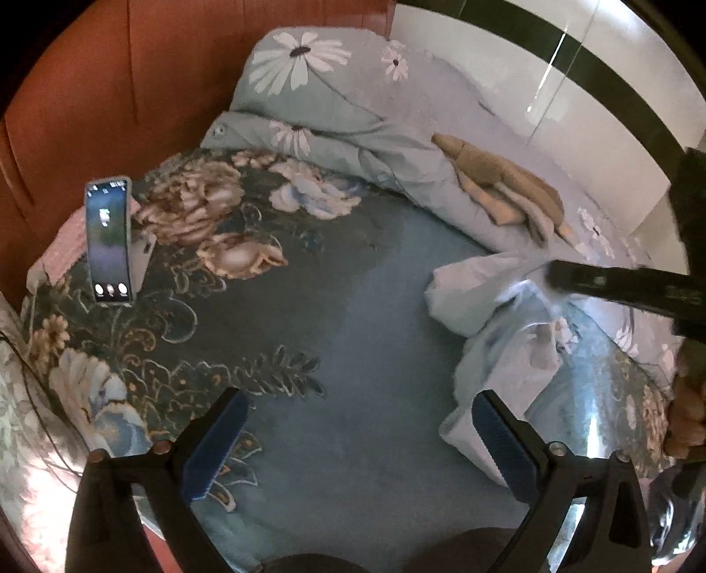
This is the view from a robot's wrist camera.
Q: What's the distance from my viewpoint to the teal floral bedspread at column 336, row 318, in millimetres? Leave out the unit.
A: 321
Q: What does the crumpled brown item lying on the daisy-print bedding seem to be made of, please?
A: It seems to be made of soft fabric.
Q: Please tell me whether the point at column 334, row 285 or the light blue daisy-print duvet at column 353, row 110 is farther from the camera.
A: light blue daisy-print duvet at column 353, row 110
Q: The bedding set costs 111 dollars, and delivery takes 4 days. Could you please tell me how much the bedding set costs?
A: The bedding set costs 111 dollars.
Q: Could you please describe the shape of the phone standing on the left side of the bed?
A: It is a tall, thin rectangle with rounded corners.
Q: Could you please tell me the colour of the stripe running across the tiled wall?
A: Dark green or black
